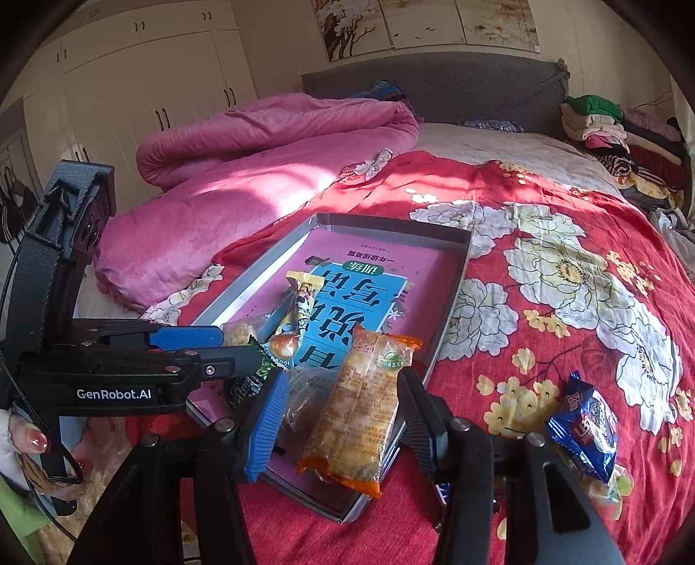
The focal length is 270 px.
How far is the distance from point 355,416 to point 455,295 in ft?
0.445

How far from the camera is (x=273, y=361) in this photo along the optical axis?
193 millimetres

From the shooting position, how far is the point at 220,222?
1.271 ft

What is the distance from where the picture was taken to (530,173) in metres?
0.440

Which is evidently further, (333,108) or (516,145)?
(516,145)

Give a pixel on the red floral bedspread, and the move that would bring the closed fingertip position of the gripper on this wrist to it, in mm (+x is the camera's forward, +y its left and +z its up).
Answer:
[564, 269], offset (103, -257, 78)

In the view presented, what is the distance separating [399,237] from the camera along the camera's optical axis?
1.062ft

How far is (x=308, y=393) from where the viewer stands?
0.165 metres

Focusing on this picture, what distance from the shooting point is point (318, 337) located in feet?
0.797

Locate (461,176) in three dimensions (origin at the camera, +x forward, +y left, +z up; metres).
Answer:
(0.501, -0.259, 0.283)

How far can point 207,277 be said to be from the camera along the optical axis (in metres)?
0.388

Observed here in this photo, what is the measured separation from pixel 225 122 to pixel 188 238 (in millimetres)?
508

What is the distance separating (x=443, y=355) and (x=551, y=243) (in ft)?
0.753

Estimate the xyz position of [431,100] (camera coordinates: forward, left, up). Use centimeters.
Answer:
(142.2, -62.3, 145.7)

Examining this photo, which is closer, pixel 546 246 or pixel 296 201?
pixel 546 246

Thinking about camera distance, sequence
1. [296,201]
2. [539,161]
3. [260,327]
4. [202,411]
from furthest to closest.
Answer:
1. [539,161]
2. [296,201]
3. [260,327]
4. [202,411]

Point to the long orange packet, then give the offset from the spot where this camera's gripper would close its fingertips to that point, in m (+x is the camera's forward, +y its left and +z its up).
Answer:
(365,409), offset (0.006, -0.010, -0.020)

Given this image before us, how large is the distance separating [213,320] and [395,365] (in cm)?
20.9

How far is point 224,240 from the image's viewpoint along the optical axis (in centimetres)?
39.5

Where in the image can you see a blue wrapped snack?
(586, 420)
